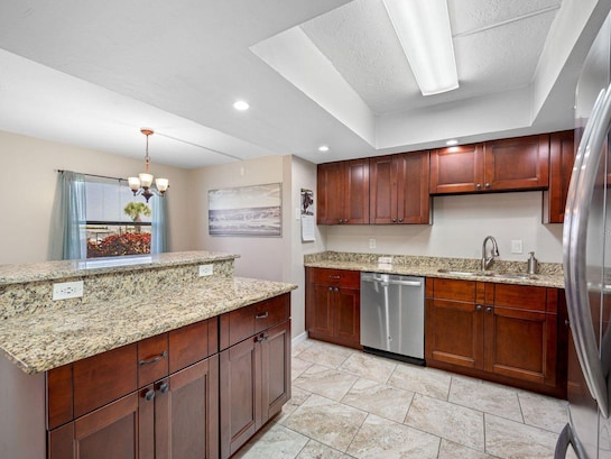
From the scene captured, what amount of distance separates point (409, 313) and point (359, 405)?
3.55 ft

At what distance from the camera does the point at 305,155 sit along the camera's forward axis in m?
3.53

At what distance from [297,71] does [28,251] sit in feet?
12.1

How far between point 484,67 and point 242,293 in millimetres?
2372

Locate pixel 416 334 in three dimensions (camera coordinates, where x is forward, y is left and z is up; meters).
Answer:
(3.00, -1.08, -1.04)

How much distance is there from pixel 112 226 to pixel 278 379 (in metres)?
3.44

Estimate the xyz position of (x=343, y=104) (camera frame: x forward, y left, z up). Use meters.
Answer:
(2.45, -0.30, 1.01)

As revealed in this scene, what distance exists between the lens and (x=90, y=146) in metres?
3.61

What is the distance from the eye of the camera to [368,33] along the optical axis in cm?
184

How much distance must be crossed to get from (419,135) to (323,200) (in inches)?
54.0

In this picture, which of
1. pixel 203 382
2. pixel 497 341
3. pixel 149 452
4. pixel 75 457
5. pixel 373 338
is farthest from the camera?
pixel 373 338

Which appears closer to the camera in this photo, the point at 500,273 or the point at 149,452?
the point at 149,452

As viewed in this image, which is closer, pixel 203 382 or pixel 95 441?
pixel 95 441

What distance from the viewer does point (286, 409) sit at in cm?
222

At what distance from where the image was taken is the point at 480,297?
2.73 meters

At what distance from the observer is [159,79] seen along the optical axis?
1652mm

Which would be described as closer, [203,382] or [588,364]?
[588,364]

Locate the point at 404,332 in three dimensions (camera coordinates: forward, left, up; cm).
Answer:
(305, -98, -104)

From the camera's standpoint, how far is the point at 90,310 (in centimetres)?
140

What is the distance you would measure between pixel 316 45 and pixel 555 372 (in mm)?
3064

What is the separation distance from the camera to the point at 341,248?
4.07 m

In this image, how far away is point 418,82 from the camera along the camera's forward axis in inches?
91.3

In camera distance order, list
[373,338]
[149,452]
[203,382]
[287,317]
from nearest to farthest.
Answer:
1. [149,452]
2. [203,382]
3. [287,317]
4. [373,338]
